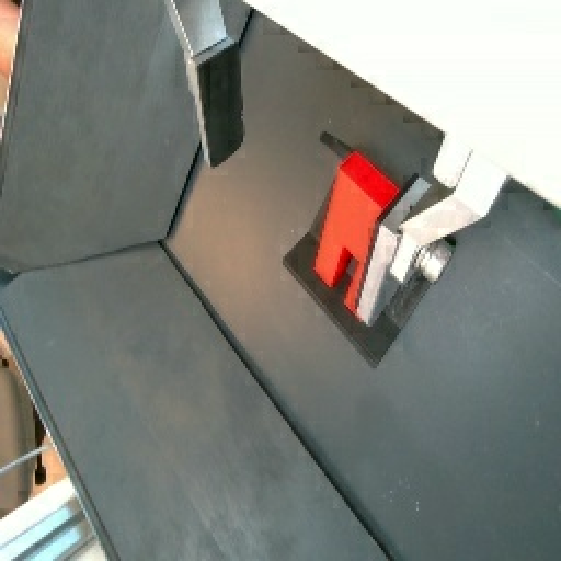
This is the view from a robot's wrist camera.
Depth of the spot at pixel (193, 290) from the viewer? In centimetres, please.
Approximately 47.0 centimetres

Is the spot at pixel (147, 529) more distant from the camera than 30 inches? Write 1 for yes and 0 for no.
0

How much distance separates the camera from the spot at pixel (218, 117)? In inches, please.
Approximately 5.9 inches

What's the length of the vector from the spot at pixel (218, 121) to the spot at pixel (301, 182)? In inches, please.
Approximately 9.0 inches

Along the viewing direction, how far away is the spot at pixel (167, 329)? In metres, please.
Approximately 0.437 metres

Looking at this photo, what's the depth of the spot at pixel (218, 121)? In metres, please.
Approximately 0.151 metres

